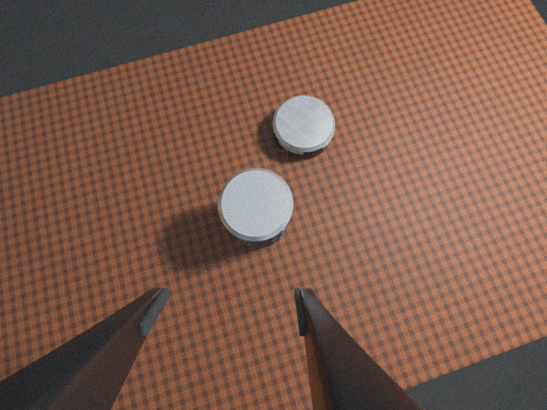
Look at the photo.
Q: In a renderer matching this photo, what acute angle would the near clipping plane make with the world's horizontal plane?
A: Around 13 deg.
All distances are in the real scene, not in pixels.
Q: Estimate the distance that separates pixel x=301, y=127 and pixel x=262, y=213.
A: Around 15.9 cm.
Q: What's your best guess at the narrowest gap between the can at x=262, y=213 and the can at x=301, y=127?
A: Around 6.3 cm.
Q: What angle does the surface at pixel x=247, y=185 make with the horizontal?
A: Around 0 deg.
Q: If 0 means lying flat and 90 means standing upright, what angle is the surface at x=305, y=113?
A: Around 0 deg.
